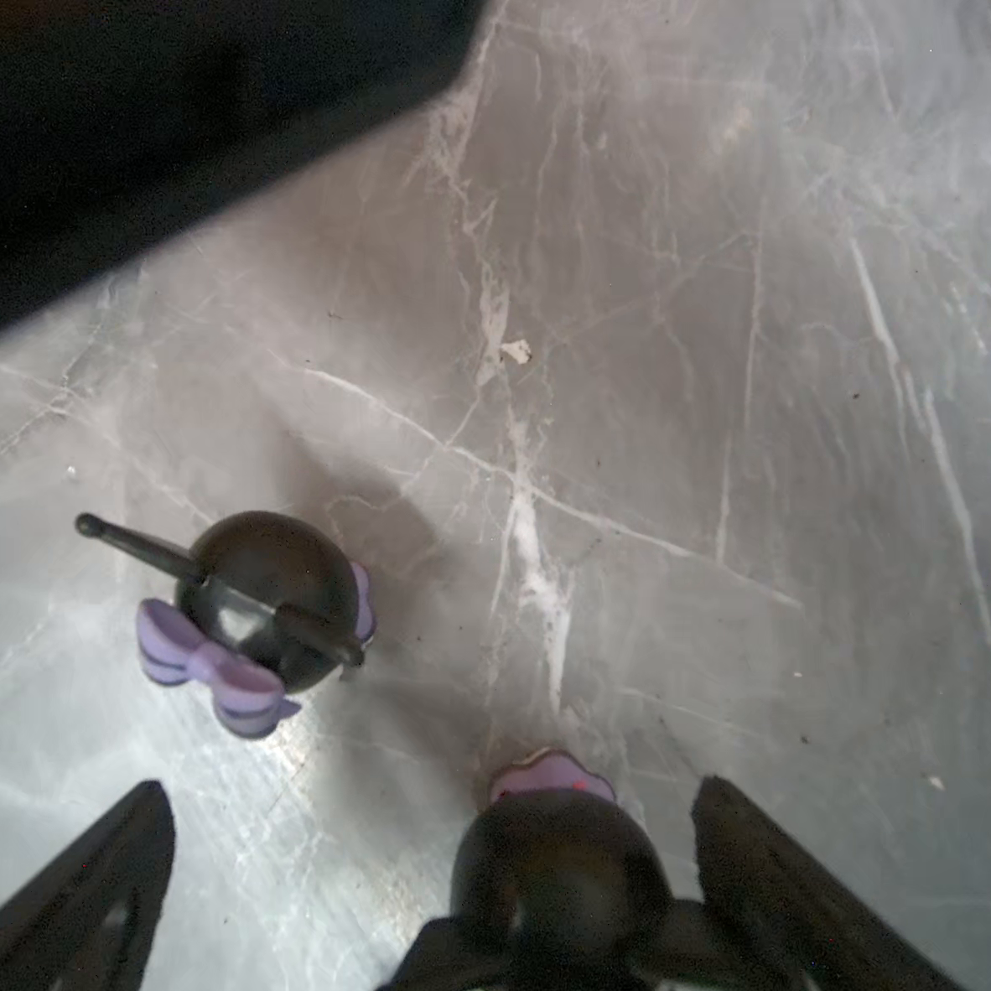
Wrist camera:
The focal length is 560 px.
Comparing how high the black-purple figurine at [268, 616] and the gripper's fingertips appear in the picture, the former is higher.
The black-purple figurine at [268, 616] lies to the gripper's left.
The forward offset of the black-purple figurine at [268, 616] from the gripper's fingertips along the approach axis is 1.8 cm.
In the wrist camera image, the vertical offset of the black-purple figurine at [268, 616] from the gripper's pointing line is 2.5 cm up.
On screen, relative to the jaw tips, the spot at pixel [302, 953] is lower.
